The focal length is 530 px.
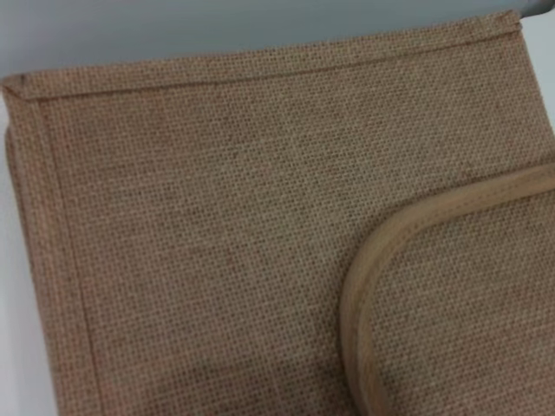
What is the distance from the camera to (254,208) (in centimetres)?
22.5

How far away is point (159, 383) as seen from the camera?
19.0cm

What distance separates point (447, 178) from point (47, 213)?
0.176 m

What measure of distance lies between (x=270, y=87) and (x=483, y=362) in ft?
0.494

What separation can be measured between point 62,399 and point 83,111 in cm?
11.4

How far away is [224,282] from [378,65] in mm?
133

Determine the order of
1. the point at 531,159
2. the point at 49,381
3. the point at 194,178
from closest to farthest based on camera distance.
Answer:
the point at 49,381 < the point at 194,178 < the point at 531,159

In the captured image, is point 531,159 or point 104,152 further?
point 531,159

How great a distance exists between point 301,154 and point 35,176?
11.0 cm

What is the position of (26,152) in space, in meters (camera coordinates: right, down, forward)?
(-0.097, -0.023, 0.212)

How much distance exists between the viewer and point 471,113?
0.865 ft

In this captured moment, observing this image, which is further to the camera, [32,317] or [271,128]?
[271,128]

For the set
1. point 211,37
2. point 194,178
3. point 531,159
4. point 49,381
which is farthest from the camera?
point 211,37

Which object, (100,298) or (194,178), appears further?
(194,178)

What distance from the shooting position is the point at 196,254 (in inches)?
8.36

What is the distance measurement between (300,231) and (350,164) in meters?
0.042

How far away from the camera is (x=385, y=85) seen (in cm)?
25.9

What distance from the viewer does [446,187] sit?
0.815 feet

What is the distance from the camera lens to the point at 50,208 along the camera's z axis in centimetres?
20.6

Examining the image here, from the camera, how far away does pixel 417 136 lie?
0.254m

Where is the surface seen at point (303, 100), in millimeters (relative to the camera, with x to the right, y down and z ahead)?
(15, -52, 248)

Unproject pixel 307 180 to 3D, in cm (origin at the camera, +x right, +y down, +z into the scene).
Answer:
(1.6, -1.3, 23.4)

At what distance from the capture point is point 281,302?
211mm
